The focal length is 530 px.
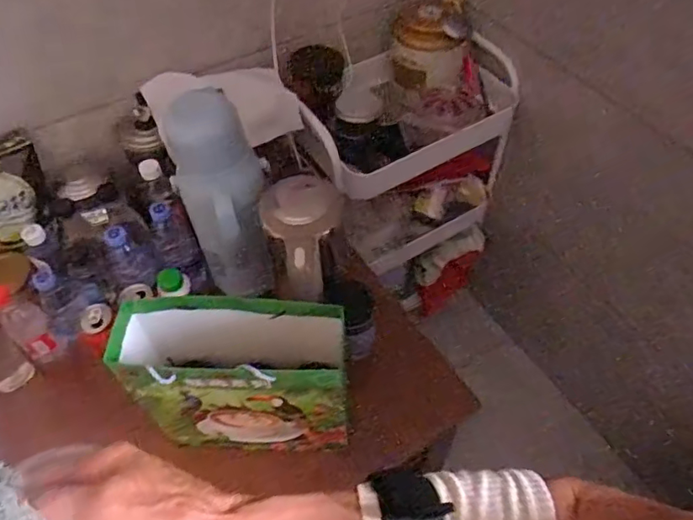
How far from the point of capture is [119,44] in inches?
37.97

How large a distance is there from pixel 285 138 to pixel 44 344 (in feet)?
1.747

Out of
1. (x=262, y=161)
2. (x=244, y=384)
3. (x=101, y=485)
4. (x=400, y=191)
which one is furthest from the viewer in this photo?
(x=400, y=191)

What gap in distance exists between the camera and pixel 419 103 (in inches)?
39.97

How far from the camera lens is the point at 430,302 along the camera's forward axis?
1371 mm

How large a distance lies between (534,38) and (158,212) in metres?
0.740

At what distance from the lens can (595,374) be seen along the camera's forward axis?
82.6 cm

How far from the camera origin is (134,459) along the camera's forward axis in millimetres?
254

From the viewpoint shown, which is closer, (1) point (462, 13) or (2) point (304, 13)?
(2) point (304, 13)

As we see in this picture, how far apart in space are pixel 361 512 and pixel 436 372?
23.73 inches

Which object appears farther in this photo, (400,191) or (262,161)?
(400,191)

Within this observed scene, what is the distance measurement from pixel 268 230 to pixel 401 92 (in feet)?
1.469

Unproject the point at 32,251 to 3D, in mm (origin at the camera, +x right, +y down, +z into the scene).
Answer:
(-500, -14, 837)

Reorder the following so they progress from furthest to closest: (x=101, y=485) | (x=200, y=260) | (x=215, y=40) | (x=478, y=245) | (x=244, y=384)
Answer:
(x=478, y=245), (x=215, y=40), (x=200, y=260), (x=244, y=384), (x=101, y=485)

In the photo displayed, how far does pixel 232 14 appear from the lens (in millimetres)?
943

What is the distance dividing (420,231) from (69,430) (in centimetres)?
78.3

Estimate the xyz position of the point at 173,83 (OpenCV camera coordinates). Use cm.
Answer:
(-28.9, -29.5, 88.3)

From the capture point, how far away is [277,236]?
0.735 m

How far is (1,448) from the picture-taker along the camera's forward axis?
2.876 feet

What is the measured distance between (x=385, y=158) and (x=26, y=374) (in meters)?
0.734

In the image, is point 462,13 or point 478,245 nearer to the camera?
point 462,13

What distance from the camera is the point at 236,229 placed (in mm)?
759

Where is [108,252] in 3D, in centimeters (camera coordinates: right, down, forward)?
(-37.0, -1.2, 82.1)
